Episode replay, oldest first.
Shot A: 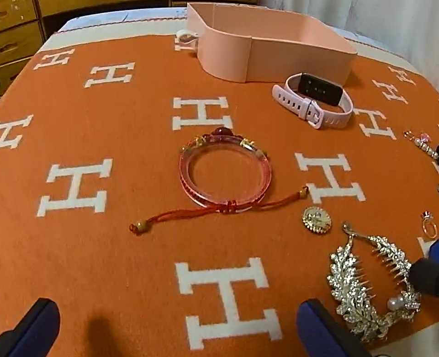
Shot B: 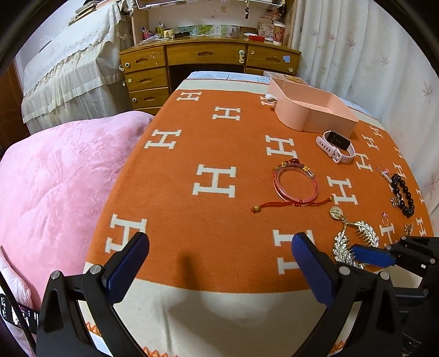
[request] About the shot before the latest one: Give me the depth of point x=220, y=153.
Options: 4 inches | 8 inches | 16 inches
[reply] 8 inches
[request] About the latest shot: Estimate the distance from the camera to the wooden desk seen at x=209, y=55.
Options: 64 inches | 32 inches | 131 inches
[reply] 32 inches
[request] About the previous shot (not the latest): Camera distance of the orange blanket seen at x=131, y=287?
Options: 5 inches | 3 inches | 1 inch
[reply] 5 inches
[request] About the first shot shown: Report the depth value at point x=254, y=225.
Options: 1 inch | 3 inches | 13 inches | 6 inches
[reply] 6 inches
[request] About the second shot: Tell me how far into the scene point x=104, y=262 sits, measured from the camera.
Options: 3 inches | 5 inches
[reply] 5 inches
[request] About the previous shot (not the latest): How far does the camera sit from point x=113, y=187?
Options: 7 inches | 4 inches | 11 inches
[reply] 7 inches
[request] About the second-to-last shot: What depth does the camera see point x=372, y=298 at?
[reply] 5 inches.
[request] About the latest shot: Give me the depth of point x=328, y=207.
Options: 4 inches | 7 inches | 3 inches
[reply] 7 inches
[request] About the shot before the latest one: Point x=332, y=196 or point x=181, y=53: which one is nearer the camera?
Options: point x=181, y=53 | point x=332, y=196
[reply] point x=332, y=196
